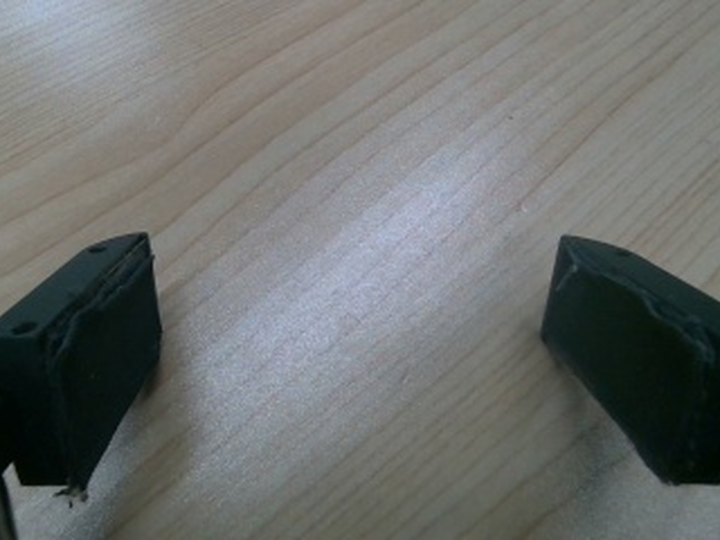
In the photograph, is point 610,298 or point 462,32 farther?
point 462,32

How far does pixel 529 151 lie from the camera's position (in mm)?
129

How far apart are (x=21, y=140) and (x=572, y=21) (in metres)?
0.159

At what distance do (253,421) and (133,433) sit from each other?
0.91 inches

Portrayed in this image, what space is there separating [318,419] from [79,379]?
0.046m

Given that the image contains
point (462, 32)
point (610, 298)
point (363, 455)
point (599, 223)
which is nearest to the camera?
point (610, 298)

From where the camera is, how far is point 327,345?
4.03 inches

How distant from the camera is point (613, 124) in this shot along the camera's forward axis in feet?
0.444

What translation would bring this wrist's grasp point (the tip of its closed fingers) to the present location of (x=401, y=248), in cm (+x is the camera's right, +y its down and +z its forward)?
(0.8, -0.7, 0.2)

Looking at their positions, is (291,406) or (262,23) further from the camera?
(262,23)

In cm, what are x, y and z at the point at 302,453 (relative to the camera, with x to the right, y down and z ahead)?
(-1.1, 3.5, 9.3)

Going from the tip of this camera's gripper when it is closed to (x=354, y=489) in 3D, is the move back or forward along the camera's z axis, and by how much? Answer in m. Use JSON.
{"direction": "back", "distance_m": 0.021}

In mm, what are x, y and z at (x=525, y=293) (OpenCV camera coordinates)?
(37, 5, 112)

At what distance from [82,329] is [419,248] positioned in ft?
0.239

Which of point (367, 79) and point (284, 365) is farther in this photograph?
point (367, 79)

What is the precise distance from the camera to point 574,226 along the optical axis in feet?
0.396

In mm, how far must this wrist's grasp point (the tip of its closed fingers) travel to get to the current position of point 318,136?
40

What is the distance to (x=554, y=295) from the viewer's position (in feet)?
0.294

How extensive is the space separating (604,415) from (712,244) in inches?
2.10

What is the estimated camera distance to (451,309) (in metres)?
0.109

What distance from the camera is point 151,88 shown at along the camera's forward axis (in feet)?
0.414

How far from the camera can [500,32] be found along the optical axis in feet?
0.481

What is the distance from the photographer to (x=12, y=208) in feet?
0.354

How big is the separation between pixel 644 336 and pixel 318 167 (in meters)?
0.079

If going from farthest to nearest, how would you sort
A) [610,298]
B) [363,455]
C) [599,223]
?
[599,223] → [363,455] → [610,298]

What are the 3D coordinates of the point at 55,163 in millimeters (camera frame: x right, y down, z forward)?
(-75, -26, 114)

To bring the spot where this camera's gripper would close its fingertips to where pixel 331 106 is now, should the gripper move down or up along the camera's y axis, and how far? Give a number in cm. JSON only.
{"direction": "up", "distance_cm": 4.5}
